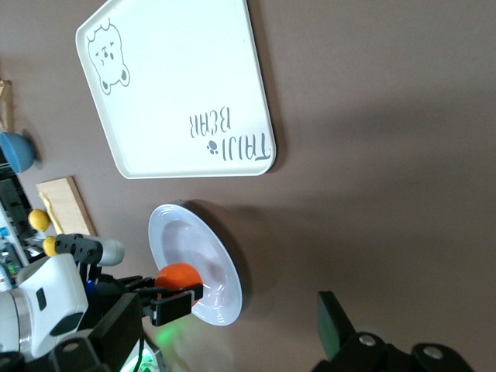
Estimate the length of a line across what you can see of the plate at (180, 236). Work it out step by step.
Actual size ≈ 21.3 cm
Opposite edges: (155, 210), (237, 317)
Size in pixels = √((237 - 155)² + (317 - 210)²) = 135 px
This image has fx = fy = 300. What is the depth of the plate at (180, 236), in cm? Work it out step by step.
Depth = focal length × actual size / size in pixels = 300 × 21.3 / 135 = 47.3 cm
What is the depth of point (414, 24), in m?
0.221
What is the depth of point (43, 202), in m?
1.068
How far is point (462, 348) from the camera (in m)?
0.279
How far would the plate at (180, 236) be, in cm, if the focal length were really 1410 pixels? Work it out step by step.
Depth = focal length × actual size / size in pixels = 1410 × 21.3 / 135 = 222.5 cm
